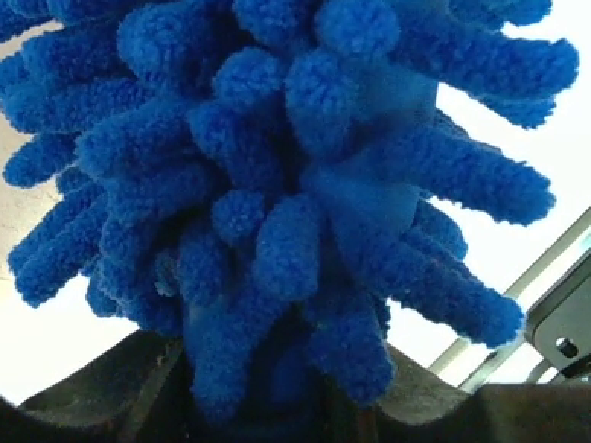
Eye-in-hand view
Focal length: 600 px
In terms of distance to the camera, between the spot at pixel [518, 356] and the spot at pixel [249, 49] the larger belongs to the spot at pixel [518, 356].
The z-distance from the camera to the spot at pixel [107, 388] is 0.078 m.
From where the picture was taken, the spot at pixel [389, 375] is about 0.082 m away.
